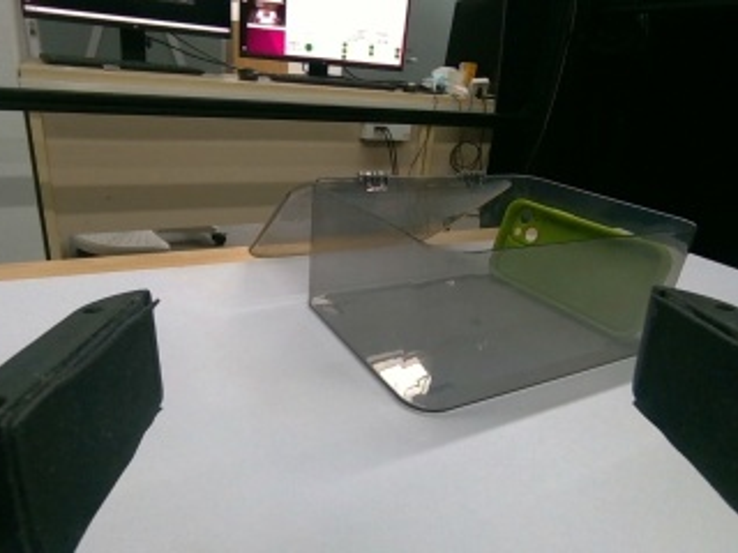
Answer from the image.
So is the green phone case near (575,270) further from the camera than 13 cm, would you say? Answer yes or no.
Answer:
Yes
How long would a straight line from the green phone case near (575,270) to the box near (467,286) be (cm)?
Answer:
7.9 cm
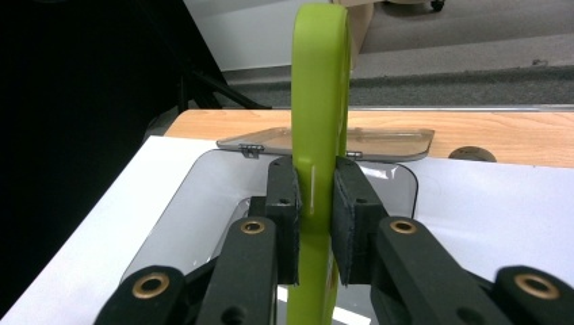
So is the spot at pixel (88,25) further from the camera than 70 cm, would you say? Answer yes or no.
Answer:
Yes
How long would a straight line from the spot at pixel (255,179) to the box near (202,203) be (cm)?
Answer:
6.9 cm
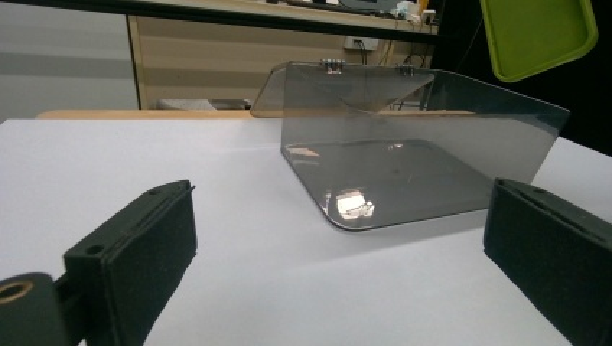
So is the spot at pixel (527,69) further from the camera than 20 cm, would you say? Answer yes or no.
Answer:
Yes
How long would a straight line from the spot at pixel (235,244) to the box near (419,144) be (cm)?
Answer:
14.9 cm
